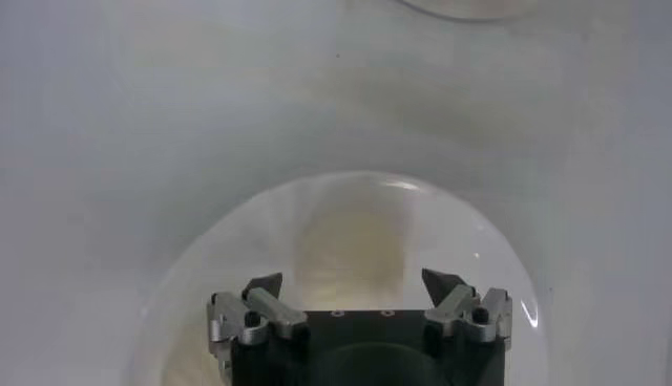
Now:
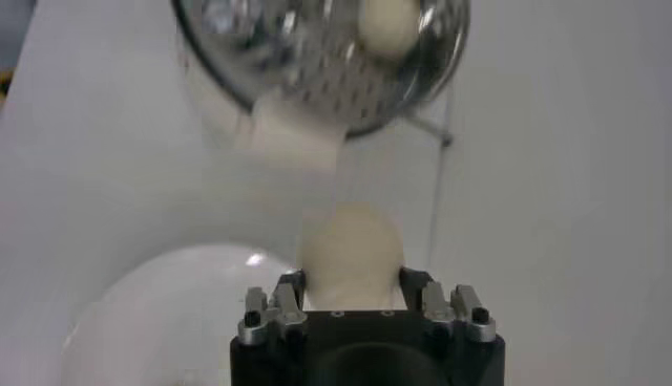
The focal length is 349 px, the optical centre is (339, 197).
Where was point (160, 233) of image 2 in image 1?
[264, 159]
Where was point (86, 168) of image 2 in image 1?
[144, 49]
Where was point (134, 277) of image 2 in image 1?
[230, 231]
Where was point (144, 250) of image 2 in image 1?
[241, 187]
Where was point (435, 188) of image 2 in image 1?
out of view
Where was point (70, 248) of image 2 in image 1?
[131, 183]
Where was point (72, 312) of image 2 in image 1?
[143, 286]
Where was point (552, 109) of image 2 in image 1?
out of view
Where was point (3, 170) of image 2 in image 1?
[20, 53]
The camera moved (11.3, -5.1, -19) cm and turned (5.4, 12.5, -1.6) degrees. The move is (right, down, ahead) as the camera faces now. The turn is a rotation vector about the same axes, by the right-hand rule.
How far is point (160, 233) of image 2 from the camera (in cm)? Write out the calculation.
Same point in image 1: (264, 159)
Lens distortion: small
With the camera's turn undone = (264, 159) rotated by (-5.4, -12.5, 1.6) degrees = (180, 187)
Disparity in y = 187 - 233 = -46 px
Pixels from centre = 187 - 197 = -10 px
Depth = (focal length · move down - pixels from centre · move ahead) / disparity = (349 · (-5.1) - (-10) · (-19)) / (-46) = (-1779.9 - 190) / (-46) = -1969.9 / (-46) = 42.8 cm
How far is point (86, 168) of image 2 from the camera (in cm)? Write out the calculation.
Same point in image 1: (144, 49)
Lens distortion: small
With the camera's turn undone = (144, 49) rotated by (-5.4, -12.5, 1.6) degrees = (44, 59)
Disparity in y = 59 - 168 = -109 px
Pixels from centre = 59 - 197 = -138 px
Depth = (focal length · move down - pixels from centre · move ahead) / disparity = (349 · (-5.1) - (-138) · (-19)) / (-109) = (-1779.9 - 2622) / (-109) = -4401.9 / (-109) = 40.4 cm
